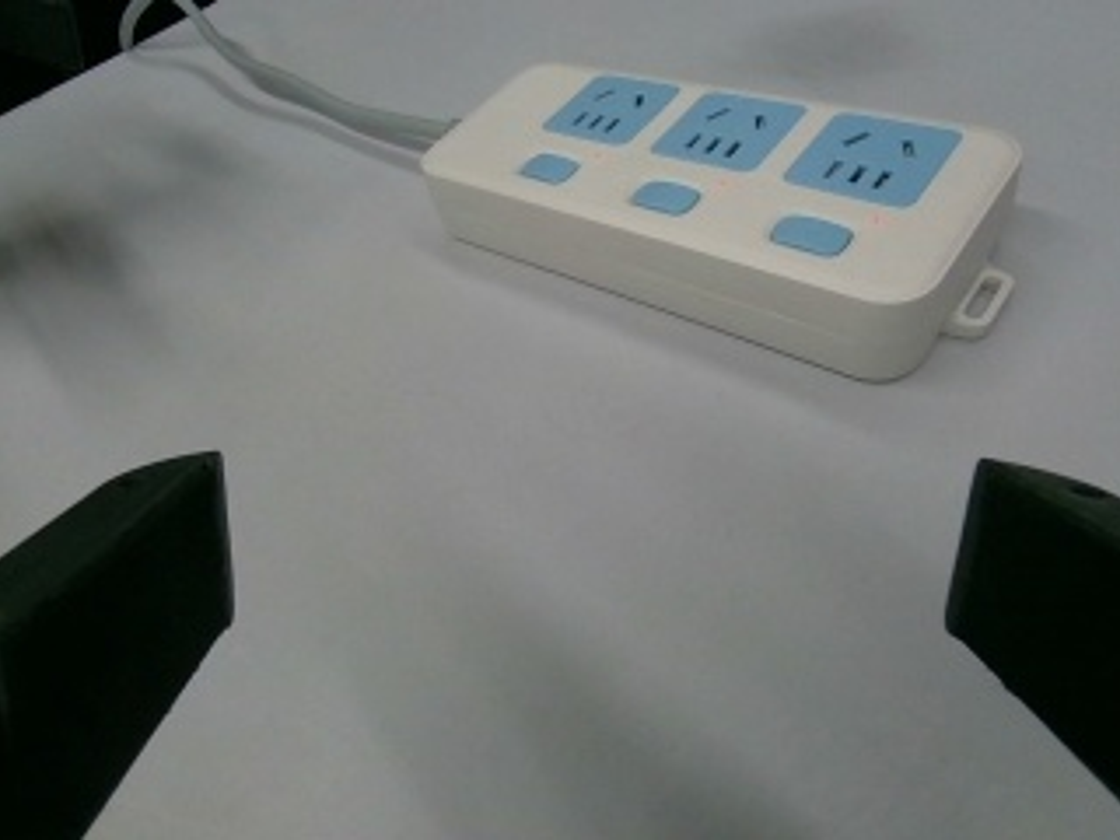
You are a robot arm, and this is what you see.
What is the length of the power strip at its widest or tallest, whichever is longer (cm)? Roughly 16.4 cm.
